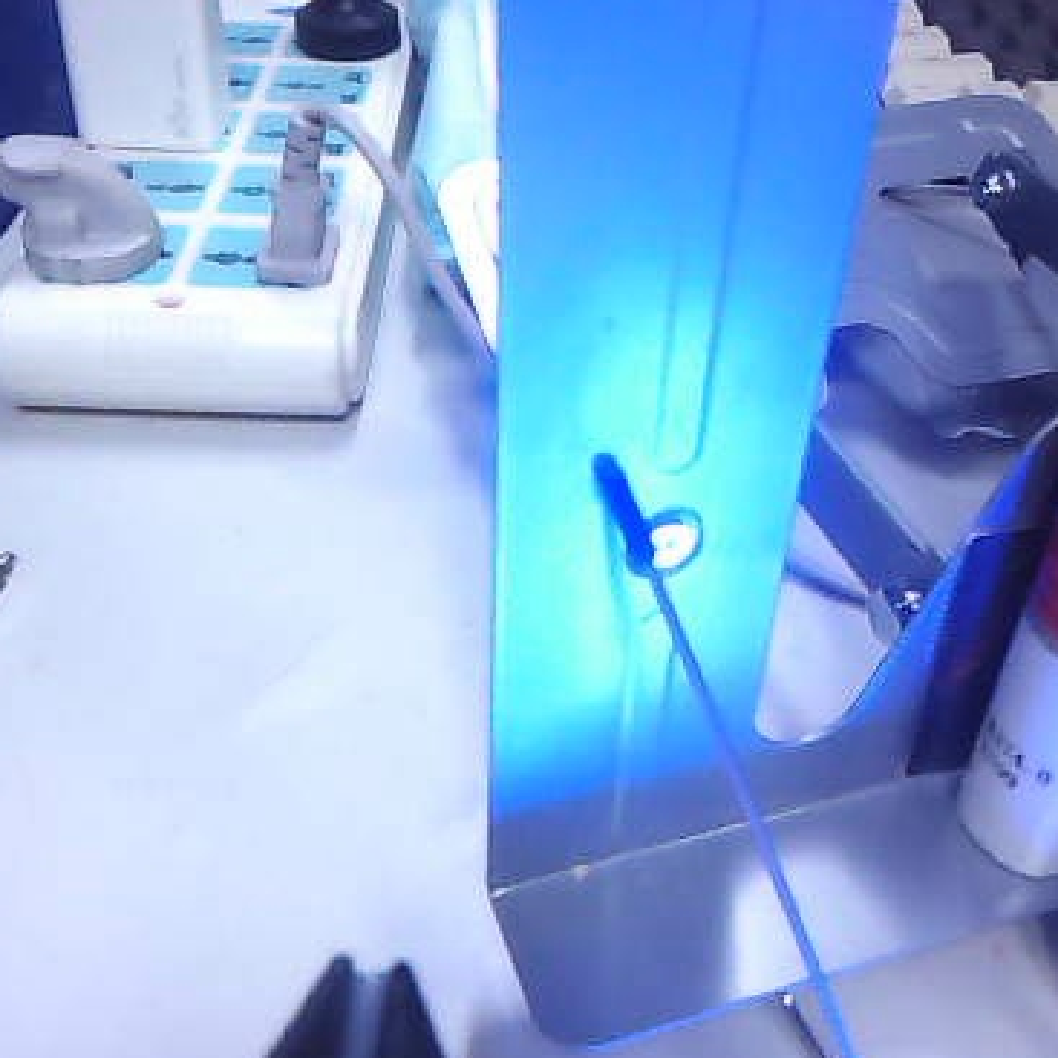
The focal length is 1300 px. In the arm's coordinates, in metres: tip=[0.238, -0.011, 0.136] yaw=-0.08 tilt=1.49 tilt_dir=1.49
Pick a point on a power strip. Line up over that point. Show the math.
Power strip: at (203, 240)
Where the gripper would land: below the picture
Gap right in the picture: about -0.081 m
Gap up in the picture: about 0.292 m
Picture right, in the arm's axes = (cos(yaw), sin(yaw)) = (cos(-0.08), sin(-0.08)) = (0.997, -0.080)
Picture up, in the arm's axes = (-sin(yaw), cos(yaw)) = (0.080, 0.997)
Move = gap right * picture right + gap up * picture up = -0.081 * (0.997, -0.080) + 0.292 * (0.080, 0.997) = (-0.057, 0.298) m
New position = tip + move = (0.238, -0.011) + (-0.057, 0.298) = (0.181, 0.287) m
Length of the move = sqrt((-0.057)^2 + 0.298^2) = 0.303 m
Lined up to begin with (within 0.02 m)? 0.303 >= 0.02, so no
